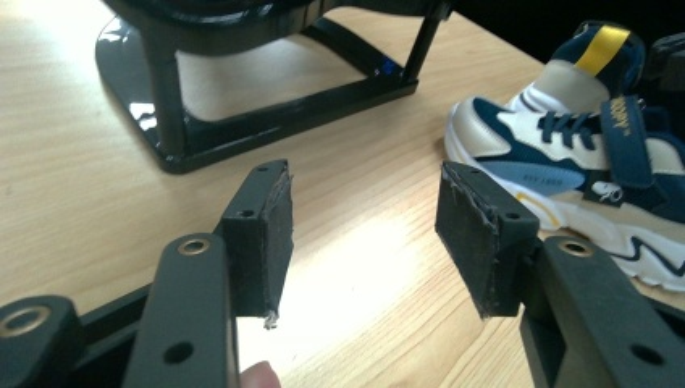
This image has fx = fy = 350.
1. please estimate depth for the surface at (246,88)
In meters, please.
Somewhere near 0.31 m.
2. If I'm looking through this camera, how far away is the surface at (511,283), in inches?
That's 3 in.
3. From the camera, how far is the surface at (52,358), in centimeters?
5 cm, roughly.
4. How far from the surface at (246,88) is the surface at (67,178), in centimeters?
I'd say 15 cm.
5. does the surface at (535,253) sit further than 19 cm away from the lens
No
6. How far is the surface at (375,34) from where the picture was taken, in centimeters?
Depth: 45 cm.
